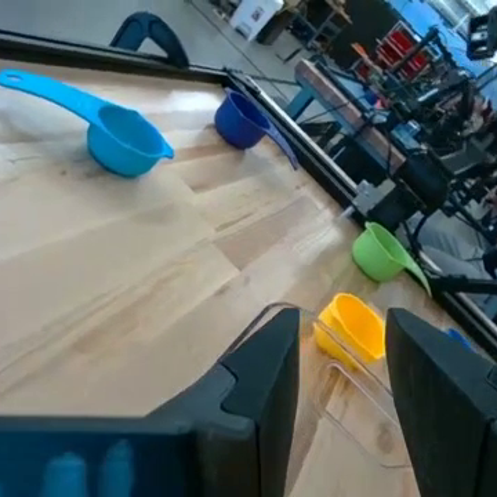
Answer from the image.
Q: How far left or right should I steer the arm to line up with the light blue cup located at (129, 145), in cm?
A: 15.8 centimetres left
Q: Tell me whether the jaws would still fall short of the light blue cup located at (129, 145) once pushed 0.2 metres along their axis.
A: yes
